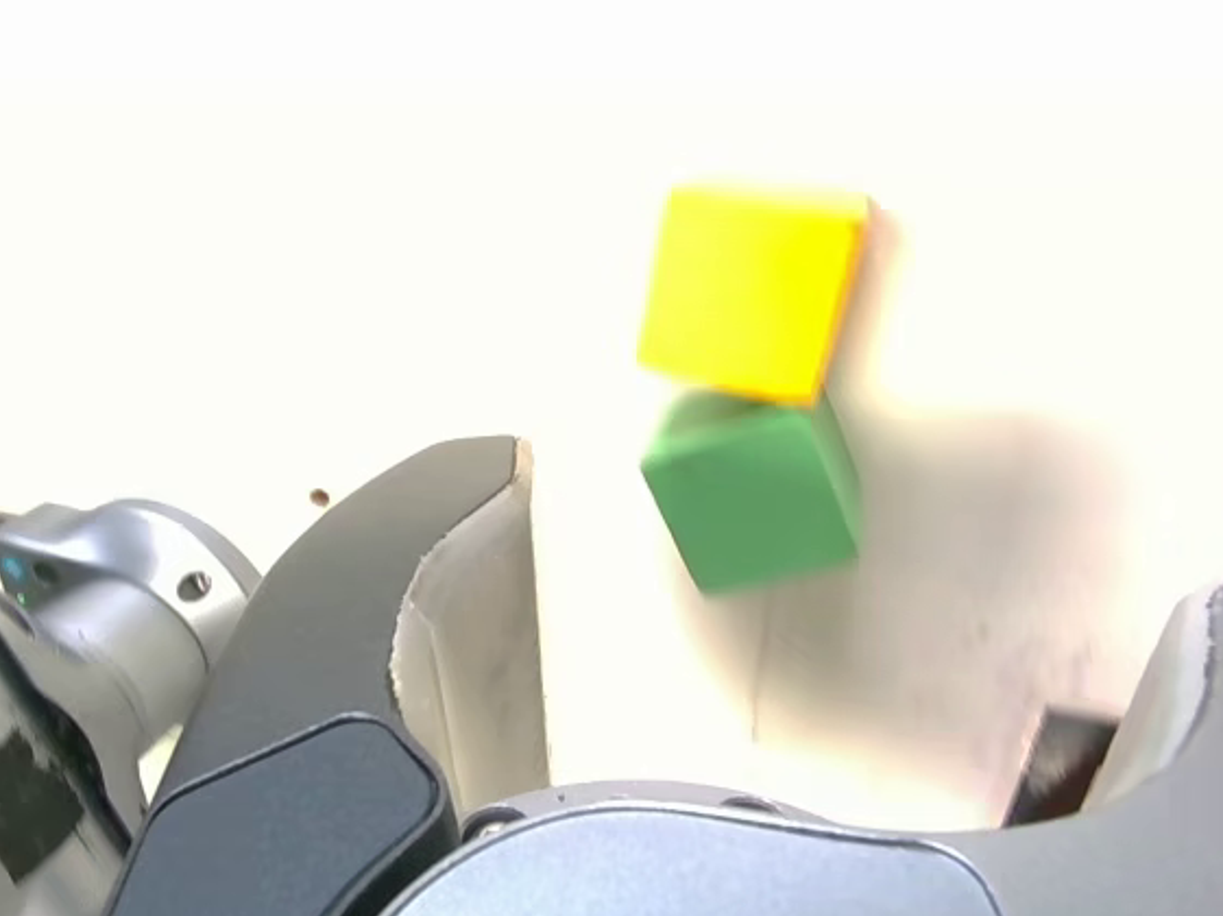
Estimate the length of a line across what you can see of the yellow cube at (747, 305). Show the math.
True size ≈ 4.1 cm
Edge pixels: (732, 390), (769, 193)
Apparent size = √((769 − 732)² + (390 − 193)²) = 200 px
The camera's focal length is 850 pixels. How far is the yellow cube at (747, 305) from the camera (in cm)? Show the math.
Depth = focal length × true size / apparent size = 850 × 4.1 / 200 = 17.4 cm
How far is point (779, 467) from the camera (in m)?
0.194
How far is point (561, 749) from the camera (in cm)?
30.9
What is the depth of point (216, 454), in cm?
29.9
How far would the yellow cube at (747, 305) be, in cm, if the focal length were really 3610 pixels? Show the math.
Depth = focal length × true size / apparent size = 3610 × 4.1 / 200 = 74.0 cm
